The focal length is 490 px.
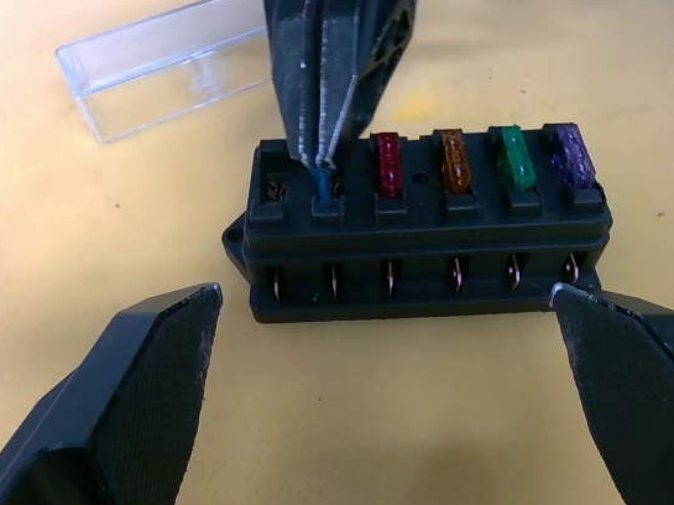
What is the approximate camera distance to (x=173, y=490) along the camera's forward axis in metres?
0.076

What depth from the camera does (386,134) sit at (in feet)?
0.441

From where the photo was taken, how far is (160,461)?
7.0cm

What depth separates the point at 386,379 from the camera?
0.417ft

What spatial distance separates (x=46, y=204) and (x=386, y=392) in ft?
0.422

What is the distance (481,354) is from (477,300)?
0.048 ft

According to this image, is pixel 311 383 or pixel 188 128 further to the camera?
pixel 188 128

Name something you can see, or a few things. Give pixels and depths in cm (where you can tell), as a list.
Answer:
- teal fuse (323, 180): 12.2 cm
- clear cover (174, 58)

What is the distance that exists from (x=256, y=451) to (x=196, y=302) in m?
0.047

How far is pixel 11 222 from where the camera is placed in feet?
0.525

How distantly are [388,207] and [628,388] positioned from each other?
6.6cm

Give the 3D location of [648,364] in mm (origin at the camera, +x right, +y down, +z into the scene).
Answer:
(46, 17, 71)

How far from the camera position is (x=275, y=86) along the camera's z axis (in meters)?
0.114

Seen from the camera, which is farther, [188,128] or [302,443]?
[188,128]

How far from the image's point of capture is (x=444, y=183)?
12.9 cm

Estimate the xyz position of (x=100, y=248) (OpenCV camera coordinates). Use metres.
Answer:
(-0.074, -0.001, 0.153)

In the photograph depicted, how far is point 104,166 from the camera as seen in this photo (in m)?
0.174
